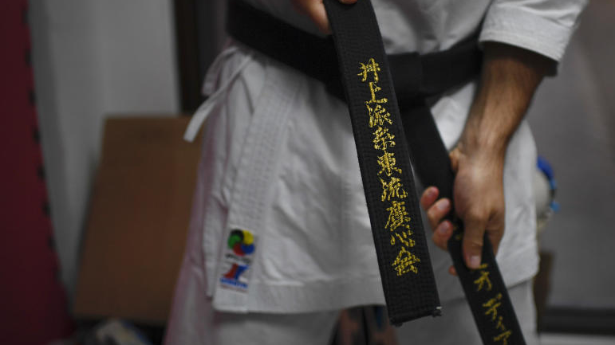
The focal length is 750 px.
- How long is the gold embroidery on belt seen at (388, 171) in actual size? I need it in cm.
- 20.1 cm
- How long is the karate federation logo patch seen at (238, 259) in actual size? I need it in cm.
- 6.4 cm
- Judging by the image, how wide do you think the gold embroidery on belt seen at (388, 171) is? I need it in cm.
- 2.1 cm
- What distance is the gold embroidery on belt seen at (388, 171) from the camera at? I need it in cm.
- 70.3 cm
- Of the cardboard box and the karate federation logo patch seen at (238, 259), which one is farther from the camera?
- the cardboard box
